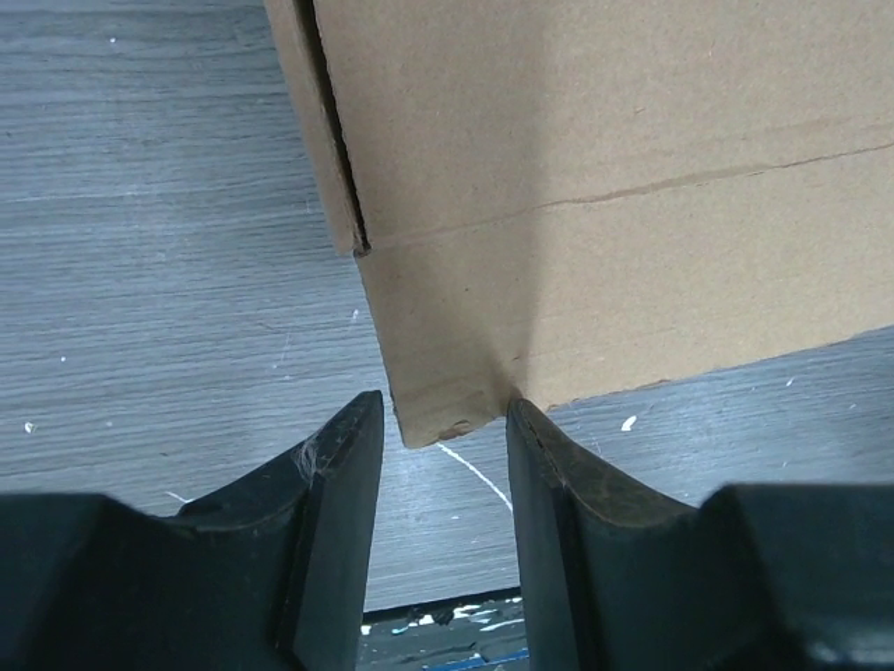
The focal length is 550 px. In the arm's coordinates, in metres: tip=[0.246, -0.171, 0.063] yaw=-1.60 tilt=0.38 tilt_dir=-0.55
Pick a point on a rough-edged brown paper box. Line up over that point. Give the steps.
Rough-edged brown paper box: pixel (588, 196)
Spot straight below the gripper: (439, 400)
Offset right in the image ~ 0.029 m
Offset up in the image ~ 0.058 m
Image right, in the arm's axes = (cos(yaw), sin(yaw)) = (cos(-1.60), sin(-1.60)) = (-0.029, -1.000)
Image up, in the arm's axes = (-sin(yaw), cos(yaw)) = (1.000, -0.029)
Move = offset right * image right + offset up * image up = 0.029 * (-0.029, -1.000) + 0.058 * (1.000, -0.029) = (0.057, -0.031) m
Goal = tip + move = (0.246, -0.171) + (0.057, -0.031) = (0.303, -0.202) m
Distance to move = sqrt(0.057**2 + (-0.031)**2) = 0.065 m
Lined up before moving (within 0.02 m)? 0.065 >= 0.02, so no
